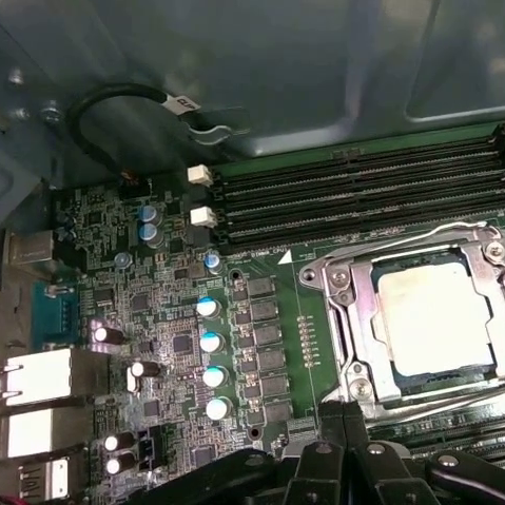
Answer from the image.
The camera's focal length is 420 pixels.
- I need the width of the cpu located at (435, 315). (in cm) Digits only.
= 4.5
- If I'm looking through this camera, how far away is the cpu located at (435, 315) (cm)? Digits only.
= 17.2
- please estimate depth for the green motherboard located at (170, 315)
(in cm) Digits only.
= 18.1
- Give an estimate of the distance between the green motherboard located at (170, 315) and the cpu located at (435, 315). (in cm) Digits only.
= 11.3
